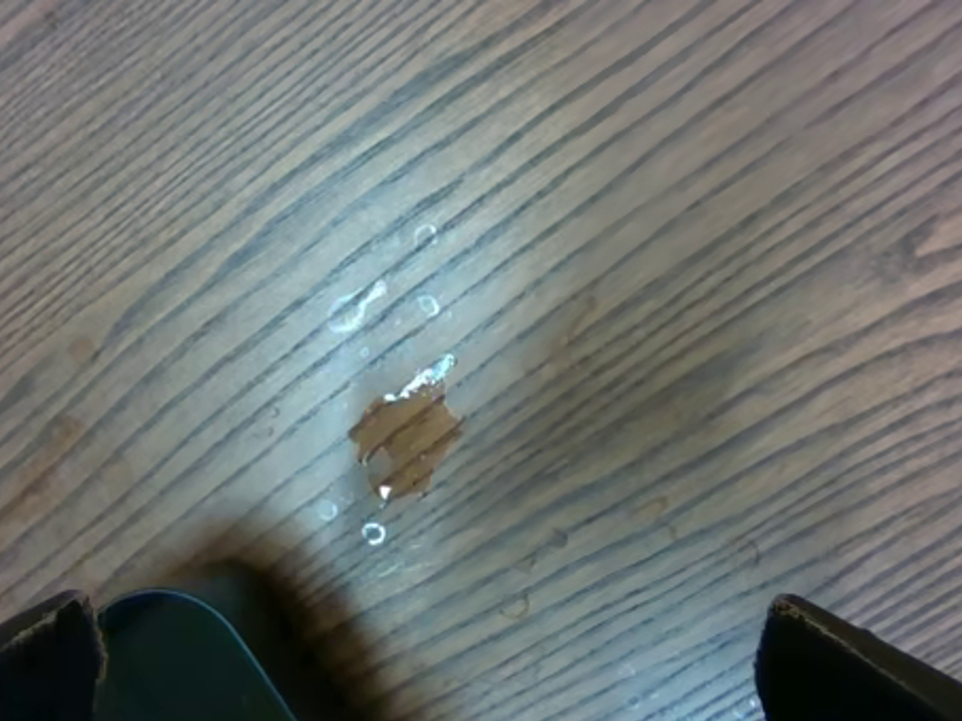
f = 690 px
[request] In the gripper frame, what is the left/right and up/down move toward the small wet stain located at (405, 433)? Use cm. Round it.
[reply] 1 left; 3 down
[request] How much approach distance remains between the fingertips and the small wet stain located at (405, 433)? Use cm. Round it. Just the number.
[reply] 12
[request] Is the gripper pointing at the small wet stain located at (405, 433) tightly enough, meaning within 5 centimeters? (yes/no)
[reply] Yes.
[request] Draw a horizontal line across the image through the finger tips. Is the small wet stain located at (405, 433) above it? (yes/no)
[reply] Yes.
